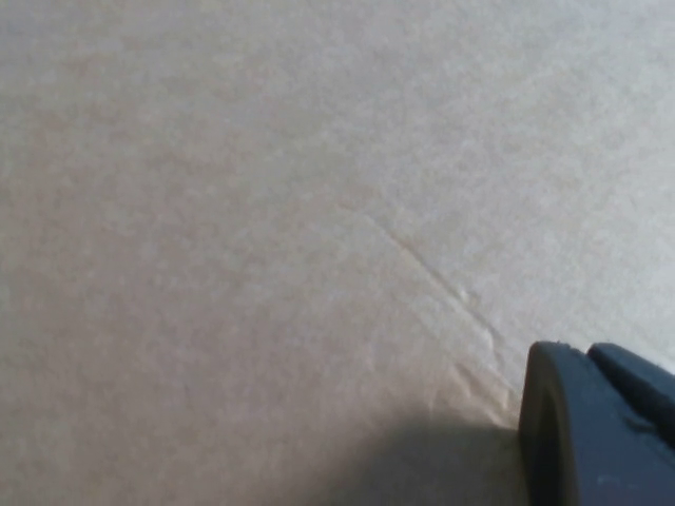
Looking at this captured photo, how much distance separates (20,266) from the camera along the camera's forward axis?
0.162 m

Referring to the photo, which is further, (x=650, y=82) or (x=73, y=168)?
(x=650, y=82)

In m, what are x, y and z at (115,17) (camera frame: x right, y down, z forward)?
(-0.073, -0.083, 0.218)

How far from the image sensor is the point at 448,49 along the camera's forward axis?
0.244 meters

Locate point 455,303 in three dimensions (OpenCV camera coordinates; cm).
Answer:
(3.5, 1.2, 18.0)

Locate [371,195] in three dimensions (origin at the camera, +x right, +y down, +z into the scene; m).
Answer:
(0.013, -0.020, 0.195)

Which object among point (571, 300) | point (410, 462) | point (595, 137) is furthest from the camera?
point (595, 137)

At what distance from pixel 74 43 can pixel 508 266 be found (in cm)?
15.4

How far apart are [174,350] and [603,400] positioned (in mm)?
100

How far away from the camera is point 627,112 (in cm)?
24.3

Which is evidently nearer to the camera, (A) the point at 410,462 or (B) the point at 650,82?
(A) the point at 410,462

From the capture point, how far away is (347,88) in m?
0.220

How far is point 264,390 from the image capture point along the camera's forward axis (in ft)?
0.509

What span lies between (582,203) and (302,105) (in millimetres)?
98

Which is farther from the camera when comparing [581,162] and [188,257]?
[581,162]

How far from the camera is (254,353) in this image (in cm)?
16.0

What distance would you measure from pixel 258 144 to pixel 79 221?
0.190 ft

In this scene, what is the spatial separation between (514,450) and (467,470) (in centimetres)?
1.4

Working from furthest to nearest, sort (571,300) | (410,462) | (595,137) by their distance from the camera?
(595,137)
(571,300)
(410,462)

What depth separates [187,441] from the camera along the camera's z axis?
5.70 inches

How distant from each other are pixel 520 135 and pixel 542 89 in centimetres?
2.9

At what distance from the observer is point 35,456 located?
0.137 meters

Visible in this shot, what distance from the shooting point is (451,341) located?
0.173 m
